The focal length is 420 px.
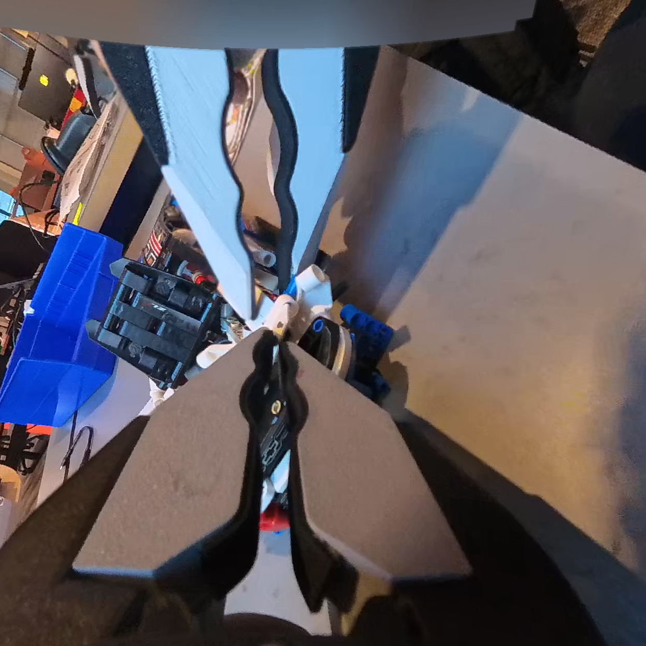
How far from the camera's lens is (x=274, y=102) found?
157 mm

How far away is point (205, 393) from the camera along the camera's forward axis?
0.326ft

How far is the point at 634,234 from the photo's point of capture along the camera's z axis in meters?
0.127

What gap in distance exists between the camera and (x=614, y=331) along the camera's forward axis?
120 millimetres

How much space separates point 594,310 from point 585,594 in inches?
2.89

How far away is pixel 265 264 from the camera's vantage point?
189 millimetres

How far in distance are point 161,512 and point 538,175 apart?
157 millimetres

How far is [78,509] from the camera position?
6.5 centimetres

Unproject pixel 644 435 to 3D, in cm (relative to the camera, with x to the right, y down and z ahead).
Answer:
(7.5, 2.8, 10.5)

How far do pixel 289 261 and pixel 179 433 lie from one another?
0.095 metres

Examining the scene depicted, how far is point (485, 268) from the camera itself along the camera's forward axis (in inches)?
6.21

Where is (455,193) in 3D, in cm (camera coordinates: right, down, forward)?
(5.1, -5.0, 18.3)

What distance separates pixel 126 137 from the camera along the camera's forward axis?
60.0cm

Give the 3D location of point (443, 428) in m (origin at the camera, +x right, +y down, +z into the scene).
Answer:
(0.040, 0.037, 0.143)

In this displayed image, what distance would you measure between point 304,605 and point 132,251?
62.9 cm

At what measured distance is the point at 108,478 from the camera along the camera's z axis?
2.85 inches

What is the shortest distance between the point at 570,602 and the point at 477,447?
7.2 cm

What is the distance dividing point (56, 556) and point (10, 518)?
523 mm
